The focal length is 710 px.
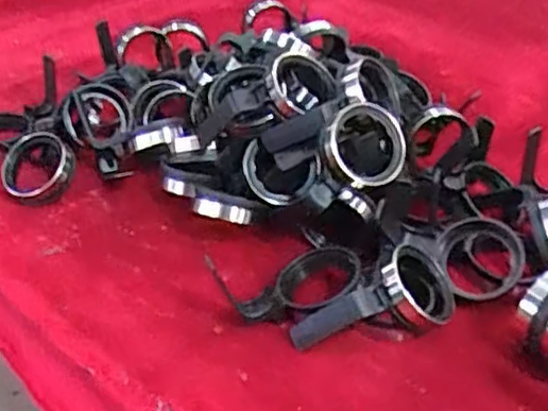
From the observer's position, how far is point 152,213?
70.0cm

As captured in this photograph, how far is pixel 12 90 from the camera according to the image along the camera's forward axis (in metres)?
0.98

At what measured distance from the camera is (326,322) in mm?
537

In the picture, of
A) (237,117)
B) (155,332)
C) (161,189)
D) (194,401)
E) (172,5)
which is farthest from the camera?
(172,5)

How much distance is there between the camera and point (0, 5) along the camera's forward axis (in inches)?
55.07

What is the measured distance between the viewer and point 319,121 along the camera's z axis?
63.7 cm

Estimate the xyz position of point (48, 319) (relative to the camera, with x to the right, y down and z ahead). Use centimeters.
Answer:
(-18.5, 9.3, 57.7)

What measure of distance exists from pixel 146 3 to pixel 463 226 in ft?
3.37

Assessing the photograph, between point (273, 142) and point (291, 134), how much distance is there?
0.02m

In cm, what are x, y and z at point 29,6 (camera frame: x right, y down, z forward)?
(-47.7, -38.7, 137.5)

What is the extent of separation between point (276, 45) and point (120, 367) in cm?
36.6

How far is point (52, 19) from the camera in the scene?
1.20 metres

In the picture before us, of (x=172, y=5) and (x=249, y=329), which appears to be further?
(x=172, y=5)

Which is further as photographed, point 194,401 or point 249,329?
point 249,329

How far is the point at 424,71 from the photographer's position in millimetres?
1028

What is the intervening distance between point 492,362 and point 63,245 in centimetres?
39.7

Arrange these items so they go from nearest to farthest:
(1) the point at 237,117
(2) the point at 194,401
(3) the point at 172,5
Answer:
(2) the point at 194,401
(1) the point at 237,117
(3) the point at 172,5

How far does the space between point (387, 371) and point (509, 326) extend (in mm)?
102

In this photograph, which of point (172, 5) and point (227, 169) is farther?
point (172, 5)

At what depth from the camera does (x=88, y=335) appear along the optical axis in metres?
0.56

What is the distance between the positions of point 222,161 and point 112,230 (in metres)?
0.13

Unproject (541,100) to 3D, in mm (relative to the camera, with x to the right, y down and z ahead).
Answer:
(337, -133, 898)

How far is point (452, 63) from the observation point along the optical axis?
1.02 metres
